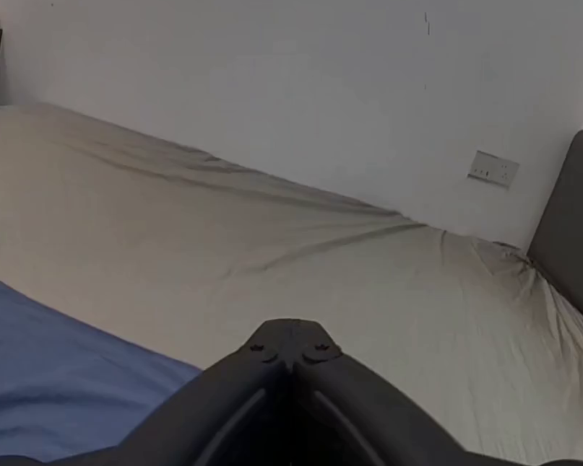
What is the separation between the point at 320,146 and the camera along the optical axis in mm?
1346

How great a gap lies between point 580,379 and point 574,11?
1.178m

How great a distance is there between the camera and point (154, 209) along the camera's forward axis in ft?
3.105

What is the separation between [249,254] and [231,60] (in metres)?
0.718

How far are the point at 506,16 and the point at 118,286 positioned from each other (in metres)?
1.353

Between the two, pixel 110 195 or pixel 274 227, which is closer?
pixel 110 195

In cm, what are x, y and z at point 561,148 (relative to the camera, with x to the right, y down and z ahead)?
(97.2, -26.4, 124.4)

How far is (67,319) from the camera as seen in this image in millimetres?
556

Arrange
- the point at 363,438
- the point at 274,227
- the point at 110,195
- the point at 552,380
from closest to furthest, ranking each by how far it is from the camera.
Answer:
the point at 363,438
the point at 552,380
the point at 110,195
the point at 274,227

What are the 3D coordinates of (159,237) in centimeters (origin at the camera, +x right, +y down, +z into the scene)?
(-27.8, 1.6, 84.3)

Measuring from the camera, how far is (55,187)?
2.855 ft

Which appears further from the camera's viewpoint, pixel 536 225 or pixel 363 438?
pixel 536 225

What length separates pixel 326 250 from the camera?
101.5 cm

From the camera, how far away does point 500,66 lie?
1.168 meters

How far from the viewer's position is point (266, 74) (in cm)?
126.7

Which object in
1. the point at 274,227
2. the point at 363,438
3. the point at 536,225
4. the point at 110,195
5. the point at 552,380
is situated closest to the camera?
the point at 363,438

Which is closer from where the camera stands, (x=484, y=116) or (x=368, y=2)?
(x=368, y=2)

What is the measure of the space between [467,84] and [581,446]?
1.099 metres

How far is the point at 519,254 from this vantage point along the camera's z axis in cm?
136.0

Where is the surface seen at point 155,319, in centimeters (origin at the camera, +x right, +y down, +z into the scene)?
(-21.4, 14.4, 62.9)

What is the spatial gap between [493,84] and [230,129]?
3.005ft

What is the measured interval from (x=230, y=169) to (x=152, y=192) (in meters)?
0.366

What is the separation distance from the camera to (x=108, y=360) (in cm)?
52.1
